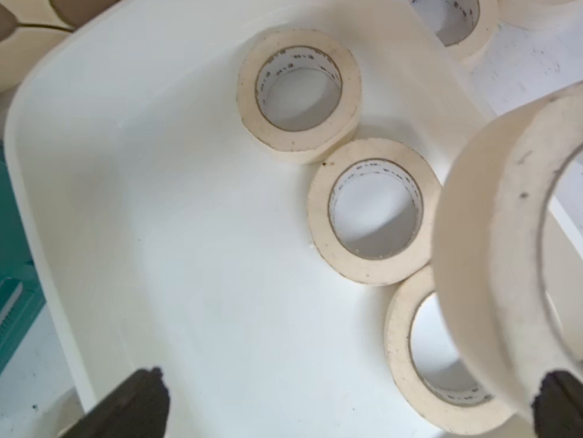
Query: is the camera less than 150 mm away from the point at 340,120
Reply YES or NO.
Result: NO
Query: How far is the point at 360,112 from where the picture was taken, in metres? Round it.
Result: 0.35 m
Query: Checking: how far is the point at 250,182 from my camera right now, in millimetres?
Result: 382 mm
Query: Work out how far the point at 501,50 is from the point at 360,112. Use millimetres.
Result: 159 mm
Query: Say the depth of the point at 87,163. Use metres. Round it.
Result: 0.40 m
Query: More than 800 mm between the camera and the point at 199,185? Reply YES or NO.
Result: NO
